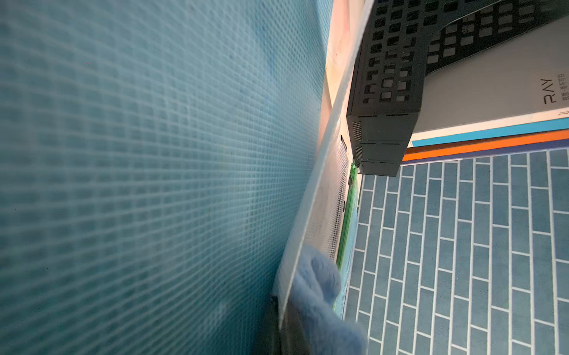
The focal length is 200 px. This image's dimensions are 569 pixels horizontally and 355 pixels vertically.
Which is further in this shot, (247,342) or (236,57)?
(247,342)

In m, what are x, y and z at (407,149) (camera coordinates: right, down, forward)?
(0.243, -0.069, 0.375)

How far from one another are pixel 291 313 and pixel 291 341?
0.015 metres

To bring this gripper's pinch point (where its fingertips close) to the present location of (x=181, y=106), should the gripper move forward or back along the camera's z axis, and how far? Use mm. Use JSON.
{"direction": "back", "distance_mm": 43}

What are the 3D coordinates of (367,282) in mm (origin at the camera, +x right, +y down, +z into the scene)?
(309, 305, 691)

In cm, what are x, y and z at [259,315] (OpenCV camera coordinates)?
(-1.0, 6.2, 10.4)

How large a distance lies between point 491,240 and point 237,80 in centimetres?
83.3

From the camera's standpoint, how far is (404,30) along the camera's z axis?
0.278 metres

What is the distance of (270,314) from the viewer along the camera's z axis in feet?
0.262

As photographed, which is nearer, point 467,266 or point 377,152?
point 377,152

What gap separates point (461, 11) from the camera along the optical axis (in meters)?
0.251

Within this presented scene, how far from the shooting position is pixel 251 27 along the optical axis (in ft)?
0.218

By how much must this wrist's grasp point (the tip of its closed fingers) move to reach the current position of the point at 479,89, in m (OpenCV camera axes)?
(0.286, -0.184, 0.188)

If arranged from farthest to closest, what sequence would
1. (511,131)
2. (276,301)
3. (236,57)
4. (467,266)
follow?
(467,266), (511,131), (276,301), (236,57)

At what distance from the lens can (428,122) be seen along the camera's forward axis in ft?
1.024

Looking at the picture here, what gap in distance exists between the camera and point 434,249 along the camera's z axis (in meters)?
0.630

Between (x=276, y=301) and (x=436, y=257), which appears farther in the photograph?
(x=436, y=257)

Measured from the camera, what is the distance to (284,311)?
81 millimetres

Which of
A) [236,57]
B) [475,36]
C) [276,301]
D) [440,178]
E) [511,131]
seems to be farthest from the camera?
[440,178]

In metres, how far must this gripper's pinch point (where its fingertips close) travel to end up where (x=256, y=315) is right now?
0.016

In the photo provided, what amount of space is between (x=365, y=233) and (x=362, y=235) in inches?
0.41

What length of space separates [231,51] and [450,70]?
0.402 meters

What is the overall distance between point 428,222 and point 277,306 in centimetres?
75.5

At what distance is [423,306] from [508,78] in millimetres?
605

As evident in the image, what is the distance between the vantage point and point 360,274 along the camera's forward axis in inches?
27.82

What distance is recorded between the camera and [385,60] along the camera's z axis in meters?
0.278

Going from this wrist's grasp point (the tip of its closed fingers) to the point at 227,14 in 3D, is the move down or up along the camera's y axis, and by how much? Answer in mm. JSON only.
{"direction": "up", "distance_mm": 98}
